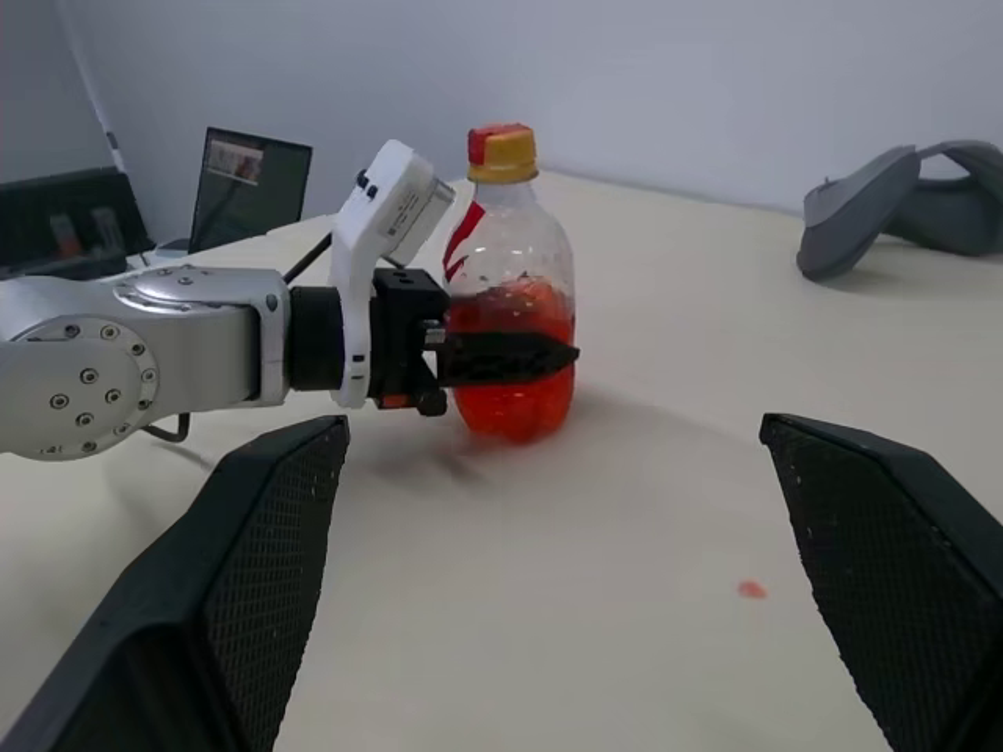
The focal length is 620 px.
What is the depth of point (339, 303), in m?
0.267
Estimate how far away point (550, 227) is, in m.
0.295
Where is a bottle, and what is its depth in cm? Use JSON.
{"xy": [510, 267], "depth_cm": 28.7}
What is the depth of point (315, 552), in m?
0.085
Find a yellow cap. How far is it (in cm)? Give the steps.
Pixel: (503, 148)
Opposite edges: (469, 153), (535, 153)
Span in the image = 535 - 469 = 66 px
Actual span ~ 2.9 cm
Distance from the camera = focal length * actual span / span in the image = 620 * 2.9 / 66 = 27.2 cm
